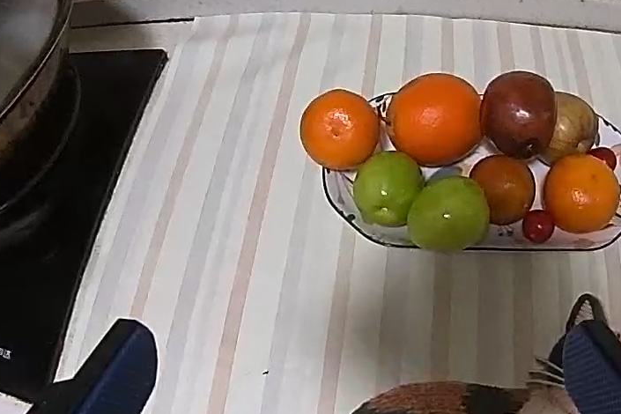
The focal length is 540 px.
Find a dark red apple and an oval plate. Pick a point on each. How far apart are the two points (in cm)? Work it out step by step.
Dark red apple: pixel (517, 115), depth: about 38.5 cm
Oval plate: pixel (336, 179), depth: about 45.2 cm
Difference in the image plane: about 14.3 cm
Depth difference = 45.2 - 38.5 = 6.7 cm
Total distance = sqrt(difference in the image plane^2 + depth difference^2) = sqrt(14.3^2 + 6.7^2) = 15.8 cm
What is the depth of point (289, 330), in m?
0.40
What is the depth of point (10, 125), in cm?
36.0
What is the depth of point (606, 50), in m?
0.56
